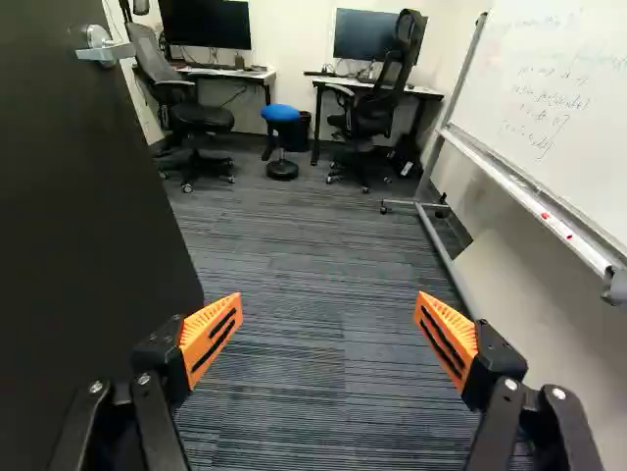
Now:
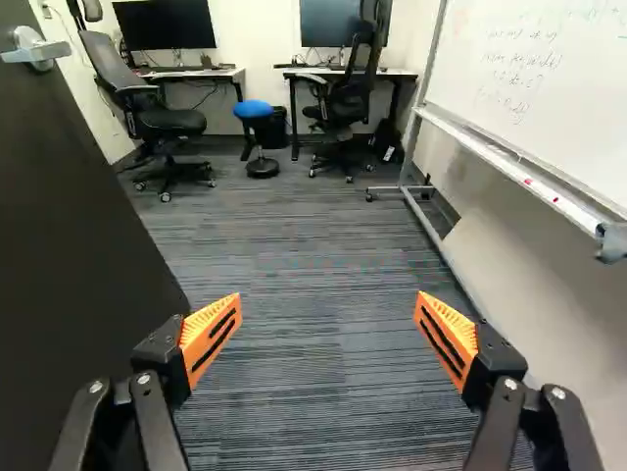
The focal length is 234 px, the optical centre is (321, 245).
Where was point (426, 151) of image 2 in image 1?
[444, 170]
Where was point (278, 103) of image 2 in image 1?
[304, 108]
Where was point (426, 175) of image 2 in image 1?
[442, 194]
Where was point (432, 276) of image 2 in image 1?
[439, 294]
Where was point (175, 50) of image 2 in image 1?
[212, 48]
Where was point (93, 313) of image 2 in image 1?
[125, 294]
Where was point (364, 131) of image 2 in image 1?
[385, 144]
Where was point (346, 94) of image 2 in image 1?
[372, 108]
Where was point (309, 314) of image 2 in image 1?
[314, 318]
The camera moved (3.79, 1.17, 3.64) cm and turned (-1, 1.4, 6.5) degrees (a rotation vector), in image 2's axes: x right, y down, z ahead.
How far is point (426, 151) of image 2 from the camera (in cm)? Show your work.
Match in image 1: (444, 170)
Lens distortion: small
Without the rotation = (444, 170) rotated by (1, -1.4, -6.5) degrees = (428, 153)
Shift in x = 428 - 426 = 2 px, too small to triangulate
Depth by eye ≈ 202.8 cm
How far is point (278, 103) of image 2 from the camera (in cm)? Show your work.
Match in image 1: (304, 108)
Lens distortion: small
Without the rotation = (304, 108) rotated by (1, -1.4, -6.5) degrees = (282, 105)
Shift in x = 282 - 278 = 4 px, too small to triangulate
Depth by eye ≈ 269.2 cm
